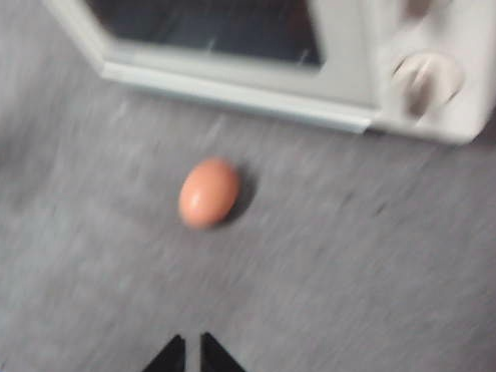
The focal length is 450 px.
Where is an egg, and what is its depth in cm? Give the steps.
Location: (209, 188)
Opposite edges: (187, 225), (229, 162)
Size in the image = sqrt((229 - 187)^2 + (225 - 162)^2) = 76 px
Real size: about 6.1 cm
Distance = focal length * real size / size in the image = 450 * 6.1 / 76 = 36.1 cm
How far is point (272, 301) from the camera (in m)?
0.325
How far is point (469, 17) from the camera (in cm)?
22.3
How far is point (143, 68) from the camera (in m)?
0.447
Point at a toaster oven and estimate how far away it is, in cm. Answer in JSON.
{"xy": [413, 67], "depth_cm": 26.6}
